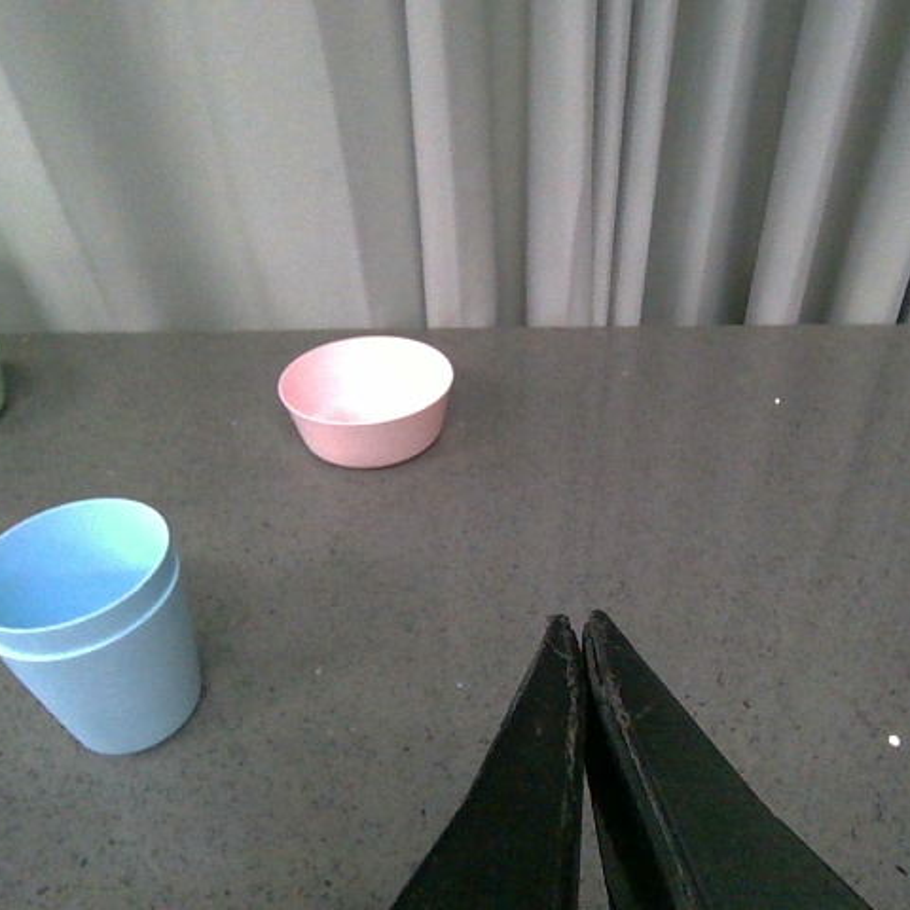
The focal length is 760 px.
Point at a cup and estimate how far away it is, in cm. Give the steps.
Position in the image: (74, 598)
Opposite edges: (35, 515), (167, 736)
Apparent size = √((167 - 35)² + (736 - 515)²) = 257 px
Physical size ≈ 11.3 cm
Distance = focal length · physical size / apparent size = 760 · 11.3 / 257 = 33.4 cm
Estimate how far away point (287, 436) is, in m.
0.545
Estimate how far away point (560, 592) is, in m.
0.419
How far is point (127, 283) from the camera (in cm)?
66.6
